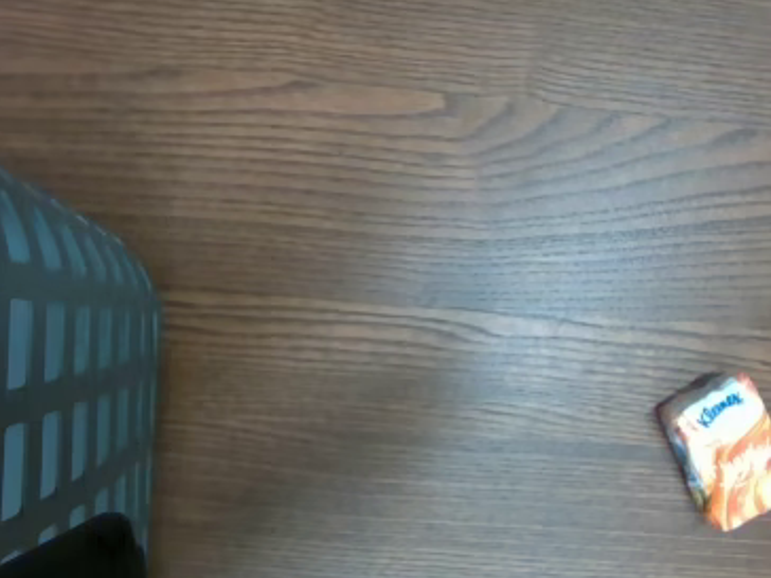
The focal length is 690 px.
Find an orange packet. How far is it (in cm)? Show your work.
Location: (731, 454)
Opposite edges: (695, 381), (758, 512)
Apparent size = √((758 - 695)² + (512 - 381)²) = 145 px
Real size ≈ 7.9 cm
Depth = focal length · real size / apparent size = 690 · 7.9 / 145 = 37.6 cm
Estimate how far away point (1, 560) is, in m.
0.19
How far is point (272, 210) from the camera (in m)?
0.39
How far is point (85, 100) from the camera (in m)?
0.38
